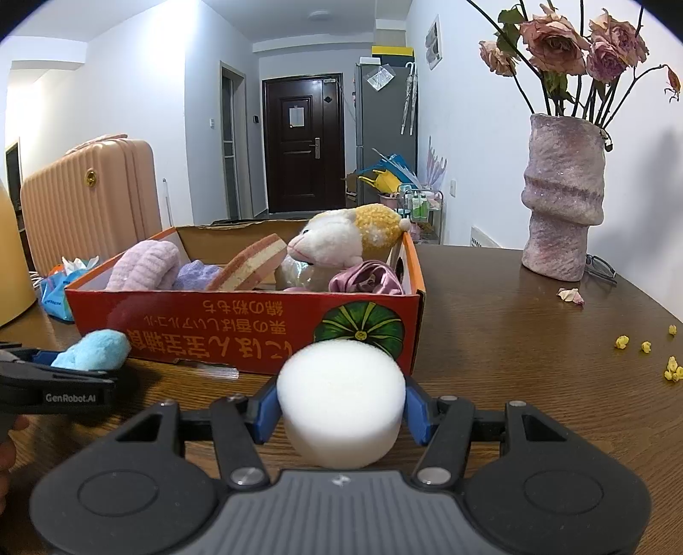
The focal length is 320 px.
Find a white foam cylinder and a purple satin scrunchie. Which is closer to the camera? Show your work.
White foam cylinder: pixel (340, 390), depth ≈ 11.9 cm
Purple satin scrunchie: pixel (371, 276), depth ≈ 25.1 cm
Depths: 11.9 < 25.1
Closer to the camera: white foam cylinder
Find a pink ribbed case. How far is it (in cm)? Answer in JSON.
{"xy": [93, 203], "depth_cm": 38.2}
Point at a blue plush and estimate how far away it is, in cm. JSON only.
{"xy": [103, 349], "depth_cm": 19.1}
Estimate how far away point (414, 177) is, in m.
2.062
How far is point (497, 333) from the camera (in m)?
0.282
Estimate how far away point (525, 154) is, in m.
0.809
